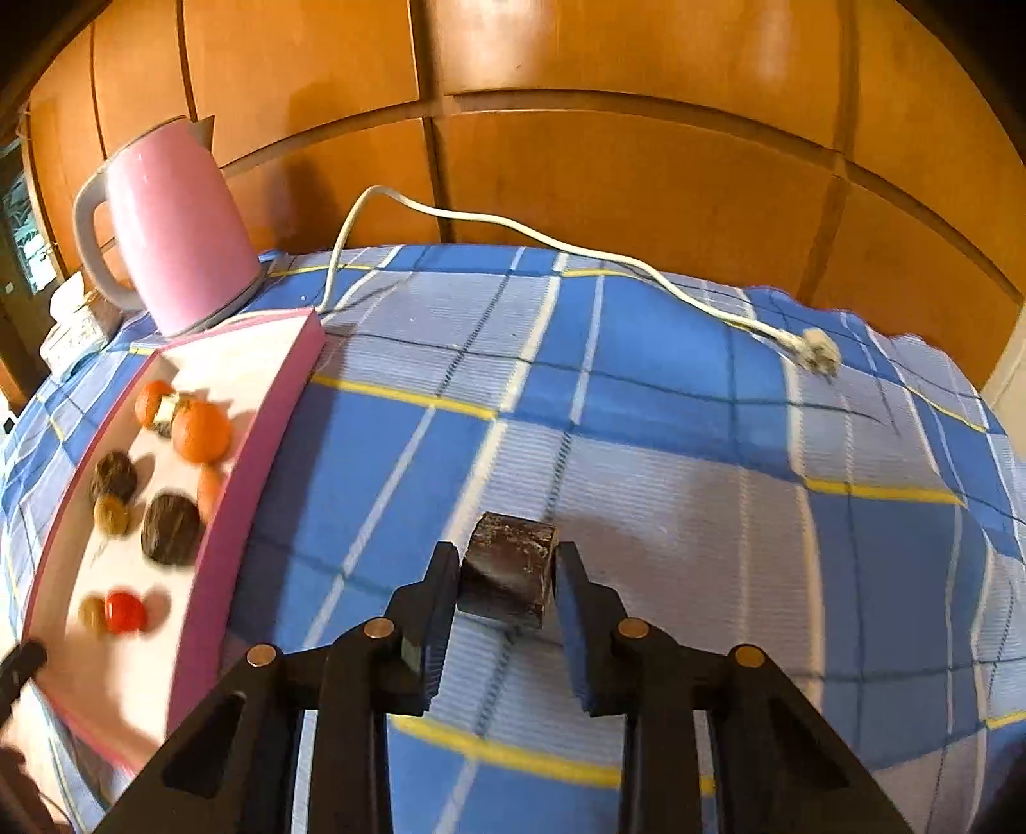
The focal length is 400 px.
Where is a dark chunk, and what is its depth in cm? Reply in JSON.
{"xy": [507, 562], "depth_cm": 11.2}
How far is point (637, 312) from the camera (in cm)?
25.3
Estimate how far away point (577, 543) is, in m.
0.163
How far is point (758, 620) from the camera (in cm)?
13.0
